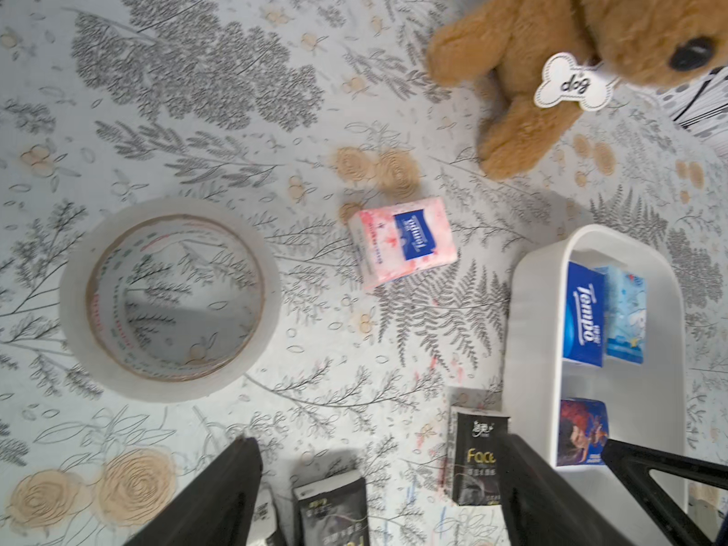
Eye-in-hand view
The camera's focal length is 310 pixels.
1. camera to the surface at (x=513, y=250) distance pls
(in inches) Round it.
12 in.
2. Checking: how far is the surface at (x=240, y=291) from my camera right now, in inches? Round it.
8 in.
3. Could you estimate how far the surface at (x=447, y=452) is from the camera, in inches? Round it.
10 in.
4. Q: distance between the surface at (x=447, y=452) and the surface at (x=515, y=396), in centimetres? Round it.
7 cm.
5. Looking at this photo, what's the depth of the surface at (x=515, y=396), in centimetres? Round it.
25 cm.
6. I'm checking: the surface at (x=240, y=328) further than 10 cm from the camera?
Yep.
